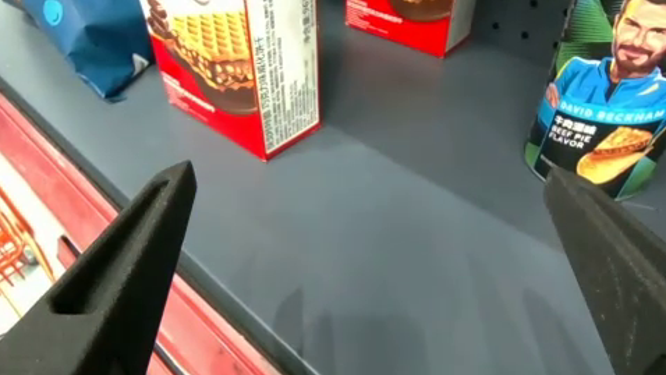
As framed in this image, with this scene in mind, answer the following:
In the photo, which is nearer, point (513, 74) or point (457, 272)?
point (457, 272)

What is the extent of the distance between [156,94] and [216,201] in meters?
0.12

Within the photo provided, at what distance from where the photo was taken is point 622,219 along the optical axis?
0.316 feet

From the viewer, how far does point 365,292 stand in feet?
0.74

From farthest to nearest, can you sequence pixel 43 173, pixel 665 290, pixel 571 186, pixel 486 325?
pixel 43 173
pixel 486 325
pixel 571 186
pixel 665 290

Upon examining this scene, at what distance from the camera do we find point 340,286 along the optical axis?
0.745 ft

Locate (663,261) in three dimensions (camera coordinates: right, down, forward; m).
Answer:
(0.063, 0.014, 0.086)

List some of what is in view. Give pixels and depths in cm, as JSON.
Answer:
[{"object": "shelf", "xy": [427, 289], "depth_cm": 22.6}]

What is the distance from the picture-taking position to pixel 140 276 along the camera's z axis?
0.09 meters

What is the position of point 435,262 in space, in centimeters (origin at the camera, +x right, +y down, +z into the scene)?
(5.3, 3.9, 23.6)

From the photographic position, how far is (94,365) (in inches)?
2.78

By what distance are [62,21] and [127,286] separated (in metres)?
0.30

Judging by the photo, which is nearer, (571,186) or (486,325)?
(571,186)

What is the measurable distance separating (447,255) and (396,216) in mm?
36

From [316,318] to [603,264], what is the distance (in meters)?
0.14

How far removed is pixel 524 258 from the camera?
9.37 inches

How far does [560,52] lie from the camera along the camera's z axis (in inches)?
9.48

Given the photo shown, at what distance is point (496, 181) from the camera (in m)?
0.27
